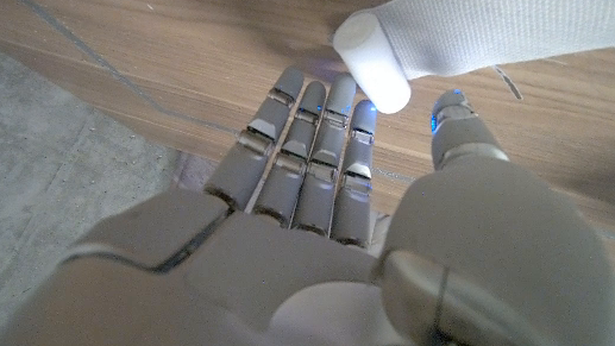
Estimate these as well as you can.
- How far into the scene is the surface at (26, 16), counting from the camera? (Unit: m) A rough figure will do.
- 0.26 m.
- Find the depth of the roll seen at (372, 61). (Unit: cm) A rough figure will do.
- 13 cm.
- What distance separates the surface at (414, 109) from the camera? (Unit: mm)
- 187 mm.
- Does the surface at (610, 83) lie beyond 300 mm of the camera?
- No.
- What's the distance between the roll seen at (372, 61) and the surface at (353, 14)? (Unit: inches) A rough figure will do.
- 1 in.
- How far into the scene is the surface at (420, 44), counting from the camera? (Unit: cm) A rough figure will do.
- 13 cm.
